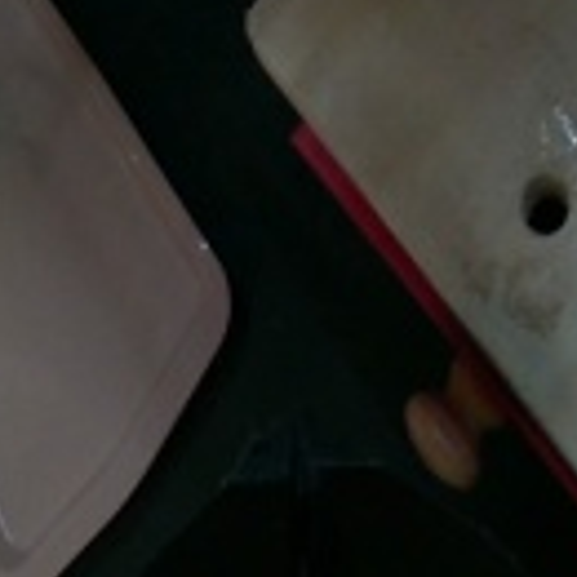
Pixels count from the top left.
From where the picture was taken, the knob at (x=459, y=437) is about 7.4 in away.
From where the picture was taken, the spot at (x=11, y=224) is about 13.2 in away.
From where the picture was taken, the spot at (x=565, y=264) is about 5.2 in away.
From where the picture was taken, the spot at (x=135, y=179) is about 12.1 in away.
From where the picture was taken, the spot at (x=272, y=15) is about 6.6 in away.
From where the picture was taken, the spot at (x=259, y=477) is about 4.4 in away.
